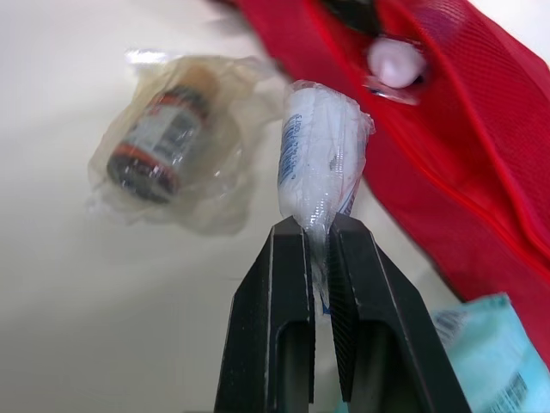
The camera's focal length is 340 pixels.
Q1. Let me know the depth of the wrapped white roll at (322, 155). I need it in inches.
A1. ~3.9 inches

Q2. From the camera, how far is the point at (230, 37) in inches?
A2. ~7.3 inches

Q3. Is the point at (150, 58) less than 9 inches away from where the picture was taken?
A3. yes

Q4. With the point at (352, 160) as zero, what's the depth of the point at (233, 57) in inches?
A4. ~2.8 inches

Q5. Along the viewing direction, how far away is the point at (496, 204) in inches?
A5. ~6.2 inches

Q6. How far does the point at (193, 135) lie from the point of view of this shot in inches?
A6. ~5.6 inches

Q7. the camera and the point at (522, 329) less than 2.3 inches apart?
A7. no

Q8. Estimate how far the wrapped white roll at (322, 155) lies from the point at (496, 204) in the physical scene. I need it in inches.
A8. ~4.3 inches

